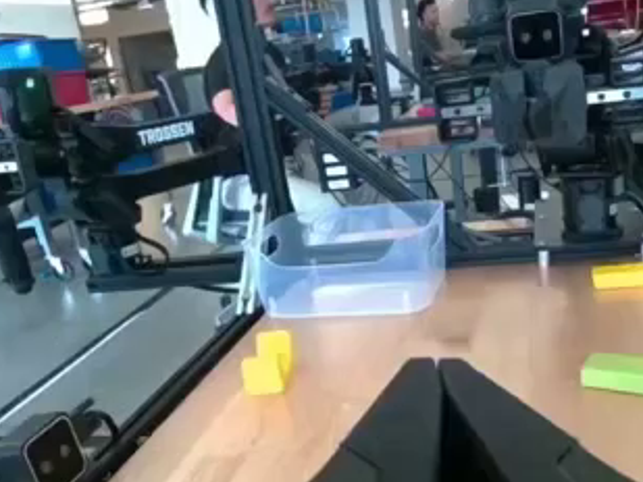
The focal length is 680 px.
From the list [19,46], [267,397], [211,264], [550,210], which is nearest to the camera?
[267,397]

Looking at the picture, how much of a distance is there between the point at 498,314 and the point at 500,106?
0.190 m

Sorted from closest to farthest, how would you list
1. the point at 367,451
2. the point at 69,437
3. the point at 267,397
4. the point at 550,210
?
the point at 367,451 < the point at 69,437 < the point at 267,397 < the point at 550,210

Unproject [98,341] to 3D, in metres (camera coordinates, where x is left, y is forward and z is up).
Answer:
(0.963, 3.021, -0.445)

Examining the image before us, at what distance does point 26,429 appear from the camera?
1.439 ft

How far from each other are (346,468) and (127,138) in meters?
0.902

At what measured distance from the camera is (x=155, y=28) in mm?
4926

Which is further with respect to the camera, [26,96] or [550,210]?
[26,96]

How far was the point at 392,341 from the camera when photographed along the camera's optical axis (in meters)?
0.600

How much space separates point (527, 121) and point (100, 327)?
294.3 centimetres

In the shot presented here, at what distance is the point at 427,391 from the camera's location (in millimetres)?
87

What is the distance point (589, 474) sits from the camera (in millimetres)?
62

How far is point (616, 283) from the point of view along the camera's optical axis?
24.68 inches

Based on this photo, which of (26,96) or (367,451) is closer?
(367,451)

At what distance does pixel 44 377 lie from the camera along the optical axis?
8.975 feet

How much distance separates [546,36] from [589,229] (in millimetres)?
250

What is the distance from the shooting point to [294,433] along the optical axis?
0.477 meters

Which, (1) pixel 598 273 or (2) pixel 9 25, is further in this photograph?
(2) pixel 9 25

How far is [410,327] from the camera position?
0.629 m

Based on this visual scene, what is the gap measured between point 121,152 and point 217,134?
13.8cm

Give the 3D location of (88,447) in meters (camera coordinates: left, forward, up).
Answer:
(0.164, 0.486, -0.147)

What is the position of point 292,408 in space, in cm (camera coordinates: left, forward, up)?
(2.1, 51.7, -12.9)

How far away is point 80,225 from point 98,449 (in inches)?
18.38
